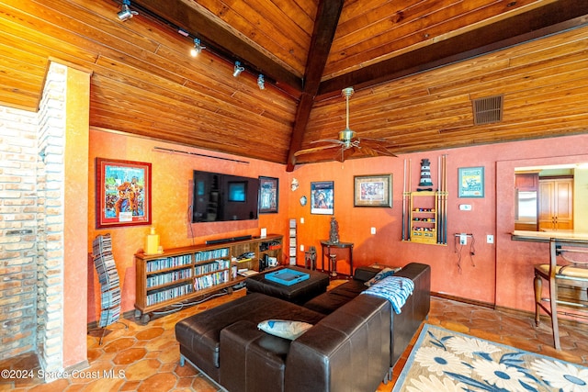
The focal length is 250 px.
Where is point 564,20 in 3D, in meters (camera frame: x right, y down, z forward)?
(2.37, -1.54, 2.15)

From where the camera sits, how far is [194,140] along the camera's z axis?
4.07 meters

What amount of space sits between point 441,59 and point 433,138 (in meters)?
1.61

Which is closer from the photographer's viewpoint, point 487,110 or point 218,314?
point 218,314

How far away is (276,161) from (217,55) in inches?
121

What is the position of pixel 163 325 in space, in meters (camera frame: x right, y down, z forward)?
(-1.69, 1.69, 3.20)

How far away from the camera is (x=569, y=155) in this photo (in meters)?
3.28

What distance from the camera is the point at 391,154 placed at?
2.97 meters

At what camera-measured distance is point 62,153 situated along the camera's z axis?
221cm

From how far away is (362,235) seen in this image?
5008 millimetres

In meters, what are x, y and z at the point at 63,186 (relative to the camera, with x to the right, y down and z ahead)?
(-2.06, -0.08, 2.20)

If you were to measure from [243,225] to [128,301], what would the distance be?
224 cm

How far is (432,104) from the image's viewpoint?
3520 millimetres

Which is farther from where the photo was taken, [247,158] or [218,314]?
[247,158]

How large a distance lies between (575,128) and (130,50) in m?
5.43

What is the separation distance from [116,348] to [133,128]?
2.71 metres

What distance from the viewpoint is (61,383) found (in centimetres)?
215

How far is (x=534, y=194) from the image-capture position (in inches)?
206

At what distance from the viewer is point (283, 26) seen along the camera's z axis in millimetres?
2930

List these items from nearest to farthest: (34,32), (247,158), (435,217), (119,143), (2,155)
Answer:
(34,32)
(2,155)
(119,143)
(435,217)
(247,158)

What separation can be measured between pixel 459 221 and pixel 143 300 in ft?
16.0

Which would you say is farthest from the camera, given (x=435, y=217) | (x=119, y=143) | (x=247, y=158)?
(x=247, y=158)

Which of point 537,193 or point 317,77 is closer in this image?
point 317,77
